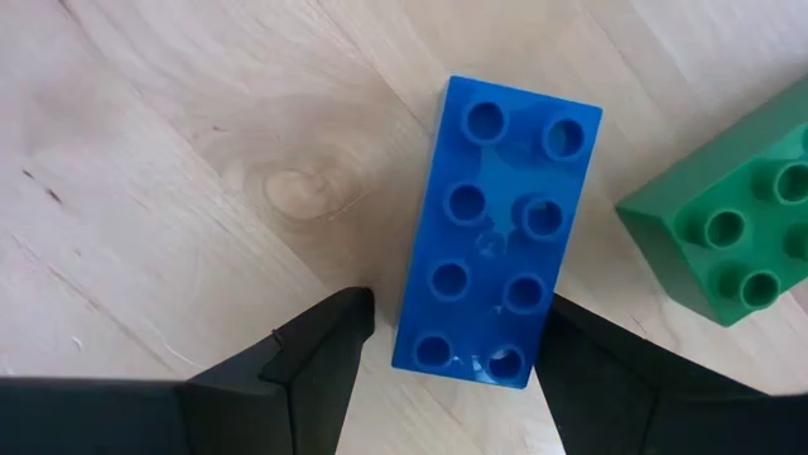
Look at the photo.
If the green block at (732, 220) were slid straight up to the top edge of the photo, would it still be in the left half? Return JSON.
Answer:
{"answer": "no"}
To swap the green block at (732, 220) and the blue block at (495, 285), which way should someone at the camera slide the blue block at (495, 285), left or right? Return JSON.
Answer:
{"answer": "right"}
